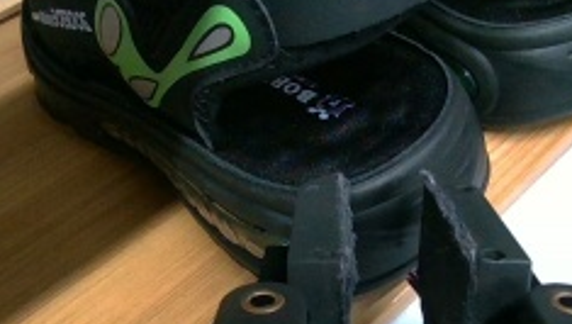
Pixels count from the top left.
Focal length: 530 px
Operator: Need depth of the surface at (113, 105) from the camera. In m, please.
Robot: 0.152 m
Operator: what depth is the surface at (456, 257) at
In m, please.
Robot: 0.076 m
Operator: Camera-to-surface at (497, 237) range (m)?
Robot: 0.075 m
